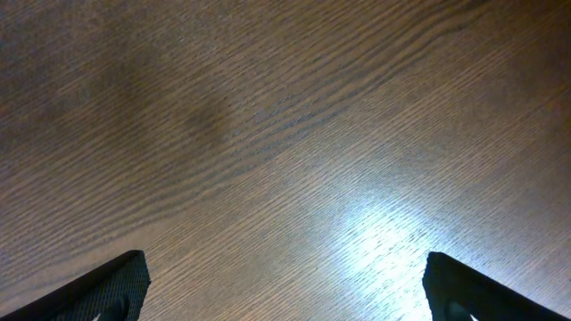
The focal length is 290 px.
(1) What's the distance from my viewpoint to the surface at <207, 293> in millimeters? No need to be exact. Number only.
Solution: 183
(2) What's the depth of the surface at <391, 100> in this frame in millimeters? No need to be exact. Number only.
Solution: 194
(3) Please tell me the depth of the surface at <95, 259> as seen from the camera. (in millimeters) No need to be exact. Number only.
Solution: 170
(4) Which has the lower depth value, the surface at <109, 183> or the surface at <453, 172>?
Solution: surface at <109, 183>
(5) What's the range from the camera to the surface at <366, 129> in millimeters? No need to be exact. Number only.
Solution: 193
